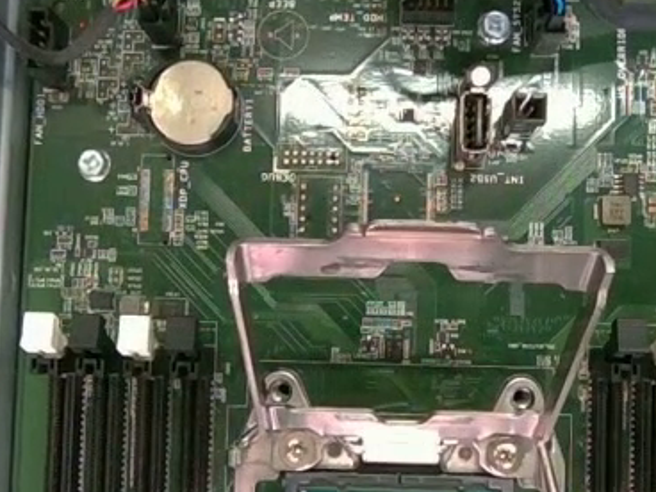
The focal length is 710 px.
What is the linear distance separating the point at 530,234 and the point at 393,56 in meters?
0.053

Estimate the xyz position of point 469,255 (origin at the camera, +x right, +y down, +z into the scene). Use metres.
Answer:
(0.033, 0.002, 0.164)

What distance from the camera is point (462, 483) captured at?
0.153 m

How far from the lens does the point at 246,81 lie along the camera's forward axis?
0.173 metres

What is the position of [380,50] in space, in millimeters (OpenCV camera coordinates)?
(13, -46, 172)

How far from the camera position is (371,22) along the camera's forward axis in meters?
0.173

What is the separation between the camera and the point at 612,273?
0.162 metres

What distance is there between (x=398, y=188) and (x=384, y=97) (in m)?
0.022

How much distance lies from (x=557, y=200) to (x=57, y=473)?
5.18 inches

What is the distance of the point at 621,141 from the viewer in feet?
0.544

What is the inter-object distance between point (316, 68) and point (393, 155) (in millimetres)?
28

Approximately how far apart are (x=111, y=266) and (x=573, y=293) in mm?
108

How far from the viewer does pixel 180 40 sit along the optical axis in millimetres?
174

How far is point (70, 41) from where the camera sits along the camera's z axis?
0.176m

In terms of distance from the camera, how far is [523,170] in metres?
0.166

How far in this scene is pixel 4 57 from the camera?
0.168m

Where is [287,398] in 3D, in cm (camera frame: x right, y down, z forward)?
(-0.9, 3.5, 16.2)

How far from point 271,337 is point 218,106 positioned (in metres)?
0.055
